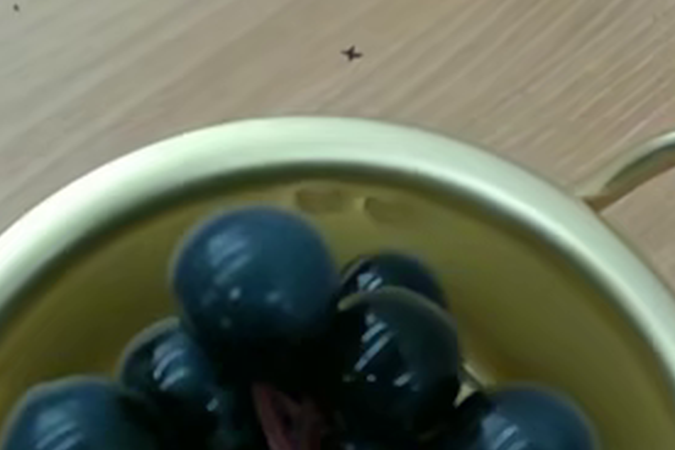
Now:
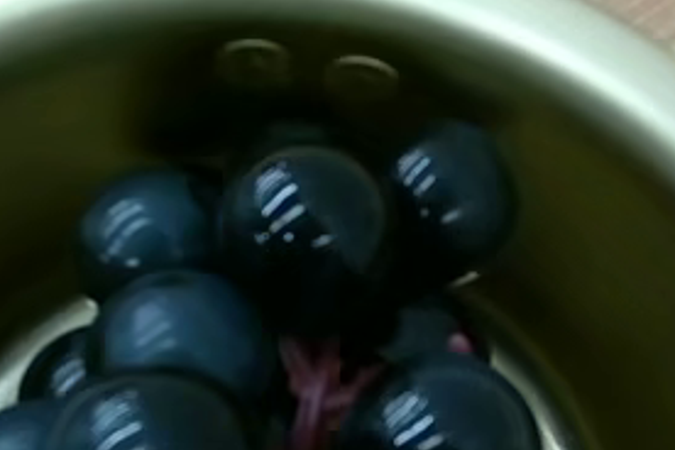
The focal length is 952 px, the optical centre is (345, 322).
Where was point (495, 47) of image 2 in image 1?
[467, 194]
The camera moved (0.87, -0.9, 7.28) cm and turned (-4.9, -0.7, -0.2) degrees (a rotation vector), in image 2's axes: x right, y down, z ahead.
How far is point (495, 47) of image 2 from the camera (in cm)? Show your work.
Same point in image 1: (467, 194)
Lens distortion: small
With the camera's turn undone = (467, 194) rotated by (4.9, 0.7, 0.2) degrees = (481, 110)
Parallax in y = 110 - 47 = 63 px
Pixels from centre = 110 - 322 = -212 px
Depth = (focal length * move down - pixels from centre * move ahead) / parallax = (952 * (-0.9) - (-212) * 7.28) / 63 = (-856.8 - (-1543.36)) / 63 = 686.56 / 63 = 10.9 cm
